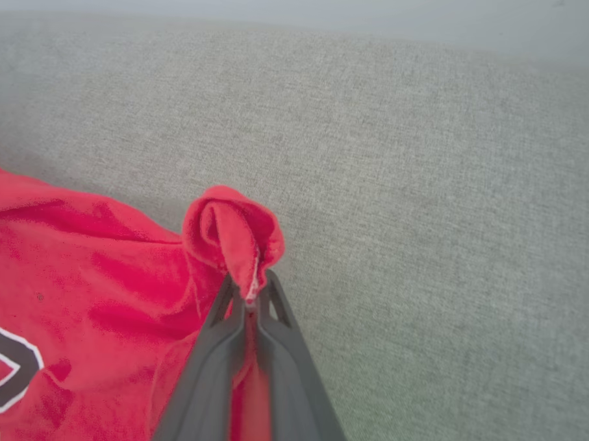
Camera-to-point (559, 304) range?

16.2 centimetres

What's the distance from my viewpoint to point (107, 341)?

13.8 centimetres

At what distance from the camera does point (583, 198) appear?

18.7 centimetres

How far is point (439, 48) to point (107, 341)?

28.6 centimetres

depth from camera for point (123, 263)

14.8 centimetres

